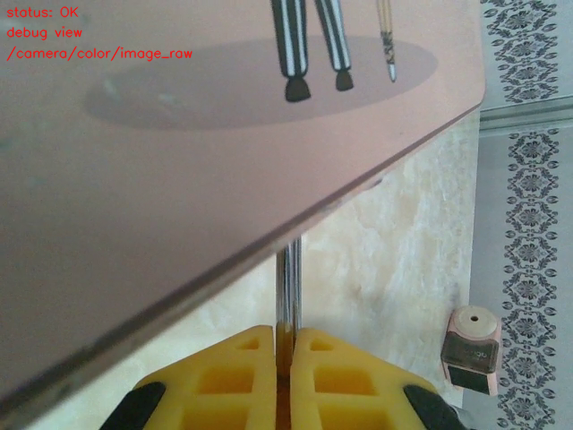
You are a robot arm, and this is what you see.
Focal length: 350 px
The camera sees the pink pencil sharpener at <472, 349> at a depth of 41.0 centimeters.
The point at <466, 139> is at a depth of 51.6 centimeters.
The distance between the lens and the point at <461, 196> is 49.5 centimeters.
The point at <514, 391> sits 53.9 centimeters from the camera.
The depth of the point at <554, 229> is 55.9 centimeters.
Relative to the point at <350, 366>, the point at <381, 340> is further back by 21.5 centimeters.
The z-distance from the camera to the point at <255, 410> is 5.6 centimeters.
